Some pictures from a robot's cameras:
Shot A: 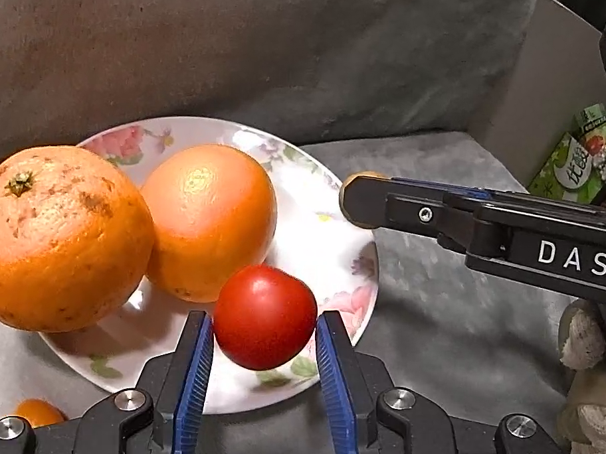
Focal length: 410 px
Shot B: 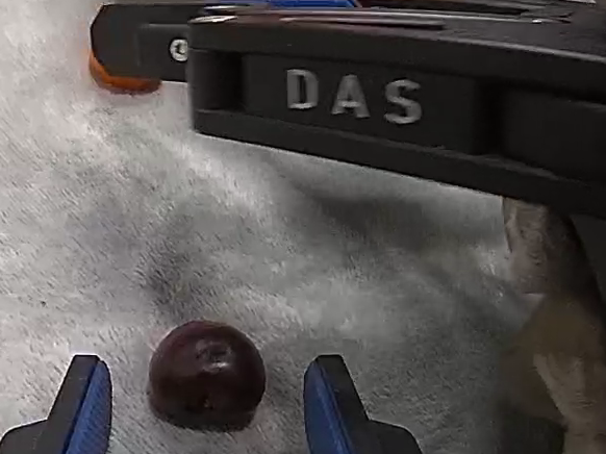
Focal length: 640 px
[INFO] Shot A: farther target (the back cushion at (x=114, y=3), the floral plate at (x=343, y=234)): The floral plate.
